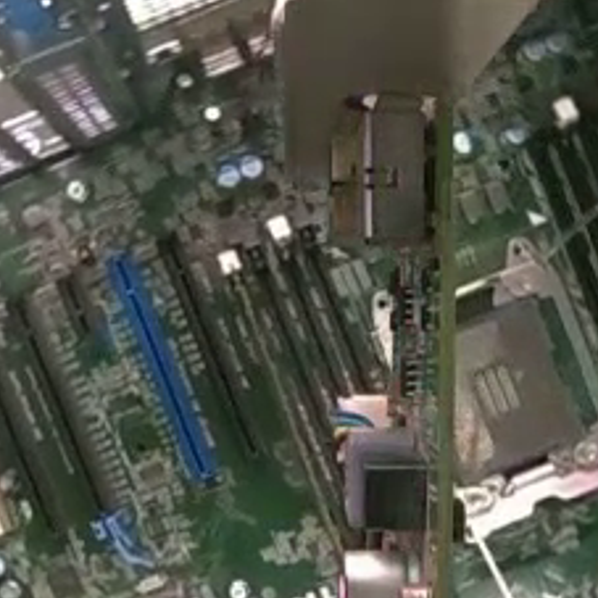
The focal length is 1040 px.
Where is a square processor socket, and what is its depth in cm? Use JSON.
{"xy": [520, 414], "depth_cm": 39.8}
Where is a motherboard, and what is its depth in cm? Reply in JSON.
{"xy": [114, 359], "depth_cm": 39.6}
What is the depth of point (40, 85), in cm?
30.7
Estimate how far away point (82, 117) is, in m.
0.353
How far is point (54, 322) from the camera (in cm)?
39.5
